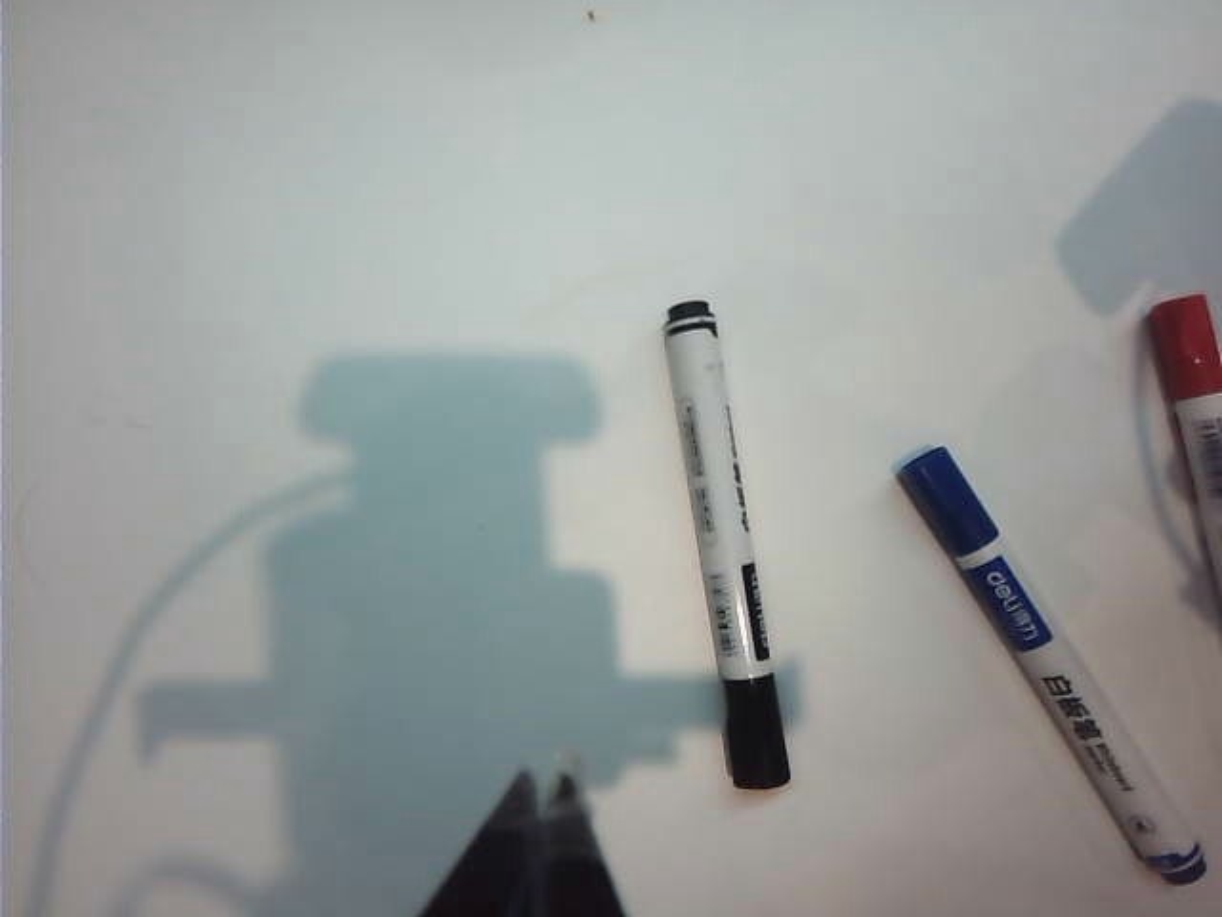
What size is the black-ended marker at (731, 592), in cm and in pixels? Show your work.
Physical span ≈ 14.4 cm
Opposite edges: (685, 302), (762, 787)
Apparent span = √((762 - 685)² + (787 - 302)²) = 491 px
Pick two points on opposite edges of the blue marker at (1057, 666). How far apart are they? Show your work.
Physical span ≈ 1.5 cm
Opposite edges: (1032, 683), (1075, 655)
Apparent span = √((1075 - 1032)² + (683 - 655)²) = 51 px
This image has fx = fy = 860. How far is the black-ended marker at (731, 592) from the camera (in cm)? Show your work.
Depth = focal length · physical span / apparent span = 860 · 14.4 / 491 = 25.2 cm
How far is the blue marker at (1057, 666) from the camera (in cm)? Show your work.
Depth = focal length · physical span / apparent span = 860 · 1.5 / 51 = 25.3 cm
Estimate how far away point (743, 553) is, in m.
0.257
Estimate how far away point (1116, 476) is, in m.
0.275
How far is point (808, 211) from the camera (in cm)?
27.9
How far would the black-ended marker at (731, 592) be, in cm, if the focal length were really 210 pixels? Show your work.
Depth = focal length · physical span / apparent span = 210 · 14.4 / 491 = 6.2 cm
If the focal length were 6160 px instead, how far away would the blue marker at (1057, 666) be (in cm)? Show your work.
Depth = focal length · physical span / apparent span = 6160 · 1.5 / 51 = 181.2 cm
